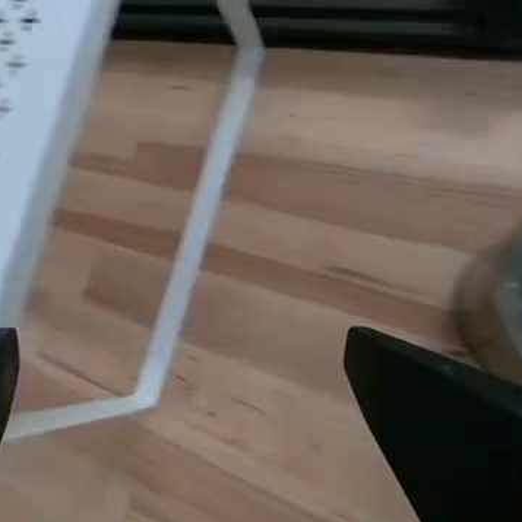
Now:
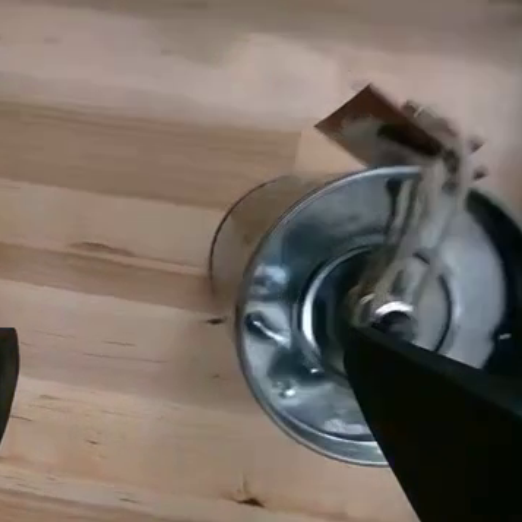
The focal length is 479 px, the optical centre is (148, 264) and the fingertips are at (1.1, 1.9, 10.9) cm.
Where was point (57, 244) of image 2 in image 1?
[312, 266]
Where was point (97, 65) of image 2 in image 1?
[371, 135]
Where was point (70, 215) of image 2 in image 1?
[330, 245]
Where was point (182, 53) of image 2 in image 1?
[446, 128]
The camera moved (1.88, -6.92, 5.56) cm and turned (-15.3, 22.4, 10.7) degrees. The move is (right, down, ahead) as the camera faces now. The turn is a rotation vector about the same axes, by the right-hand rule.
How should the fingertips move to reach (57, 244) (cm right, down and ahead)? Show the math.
Same point in image 1: (312, 266)
Lens distortion: small
Corrected for the turn = (312, 266) rotated by (15.3, -22.4, -10.7) degrees = (107, 124)
Shift in y = 124 - 244 = -120 px
Pixels from centre = 124 - 264 = -140 px
Depth = (focal length * move down - pixels from centre * move ahead) / shift = (479 * (-6.92) - (-140) * 5.56) / (-120) = (-3314.68 - (-778.4)) / (-120) = -2536.28 / (-120) = 21.1 cm
Right of the camera = (x - centre x) * depth / focal length = (57 - 148) * 21.1 / 479 = -4.0 cm
Down from the camera = (y - centre y) * depth / focal length = (244 - 264) * 21.1 / 479 = -0.9 cm
Offset = (right, down, depth) - fingertips = (-4.0, -0.9, 21.1) - (1.1, 1.9, 10.9) = (-5.1, -2.8, 10.2) cm
Between the fingers? no
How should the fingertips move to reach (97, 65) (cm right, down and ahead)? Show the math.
Same point in image 1: (371, 135)
Lens distortion: small
Corrected for the turn = (371, 135) rotated by (15.3, -22.4, -10.7) degrees = (143, -22)
Shift in y = -22 - 65 = -87 px
Pixels from centre = -22 - 264 = -286 px
Depth = (focal length * move down - pixels from centre * move ahead) / shift = (479 * (-6.92) - (-286) * 5.56) / (-87) = (-3314.68 - (-1590.16)) / (-87) = -1724.52 / (-87) = 19.8 cm
Right of the camera = (x - centre x) * depth / focal length = (97 - 148) * 19.8 / 479 = -2.1 cm
Down from the camera = (y - centre y) * depth / focal length = (65 - 264) * 19.8 / 479 = -8.2 cm
Offset = (right, down, depth) - fingertips = (-2.1, -8.2, 19.8) - (1.1, 1.9, 10.9) = (-3.2, -10.1, 8.9) cm
Between the fingers? no
